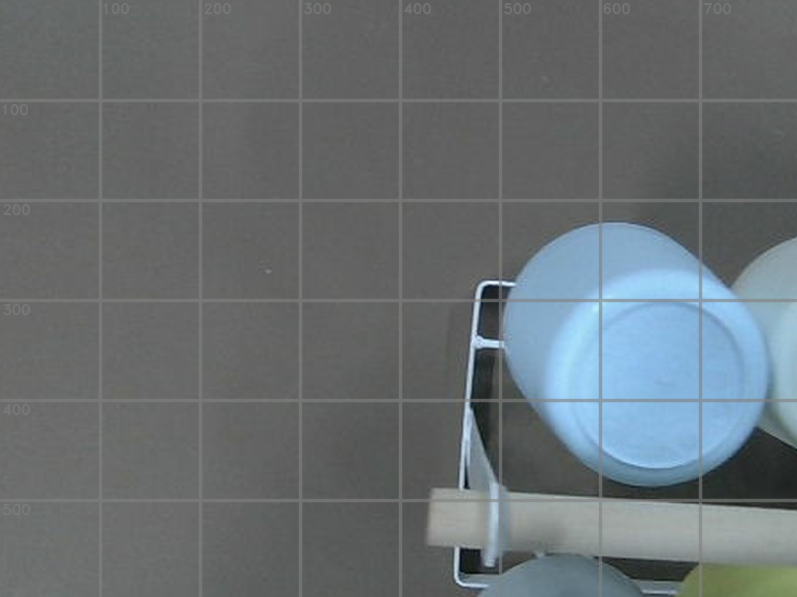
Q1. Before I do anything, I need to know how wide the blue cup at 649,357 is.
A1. 6.5 cm

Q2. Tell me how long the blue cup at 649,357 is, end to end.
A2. 9.2 cm

